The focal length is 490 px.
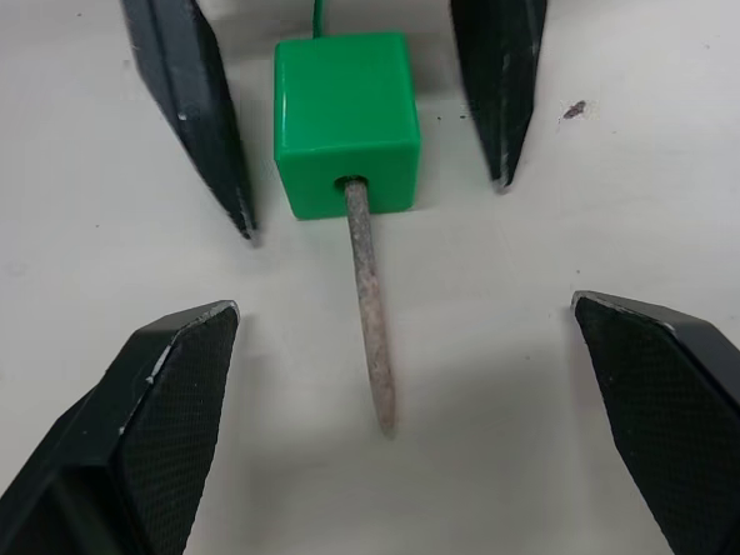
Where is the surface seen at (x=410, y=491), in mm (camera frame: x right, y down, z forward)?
(8, 43, 98)

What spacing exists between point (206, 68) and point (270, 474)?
0.279 feet

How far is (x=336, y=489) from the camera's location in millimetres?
99

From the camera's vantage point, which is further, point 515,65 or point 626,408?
point 515,65

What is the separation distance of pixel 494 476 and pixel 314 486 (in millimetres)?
36

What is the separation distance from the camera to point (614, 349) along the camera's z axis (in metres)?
0.086

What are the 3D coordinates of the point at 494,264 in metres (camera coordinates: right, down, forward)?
(0.029, -0.003, 0.114)

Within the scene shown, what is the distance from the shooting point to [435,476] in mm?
99

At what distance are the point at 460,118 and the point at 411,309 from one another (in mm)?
54

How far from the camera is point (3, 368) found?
0.364 feet

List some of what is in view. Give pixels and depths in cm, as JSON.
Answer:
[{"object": "dark green block", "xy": [345, 120], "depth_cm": 9.6}]

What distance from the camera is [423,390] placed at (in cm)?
10.5

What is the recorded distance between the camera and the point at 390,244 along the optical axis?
0.383ft

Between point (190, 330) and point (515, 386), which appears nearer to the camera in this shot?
point (190, 330)

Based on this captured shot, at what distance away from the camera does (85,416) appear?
2.36 inches

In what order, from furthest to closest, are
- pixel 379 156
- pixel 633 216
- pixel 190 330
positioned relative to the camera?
pixel 633 216 → pixel 379 156 → pixel 190 330

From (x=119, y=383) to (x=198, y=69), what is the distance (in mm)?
67

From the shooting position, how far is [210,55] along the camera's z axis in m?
0.104
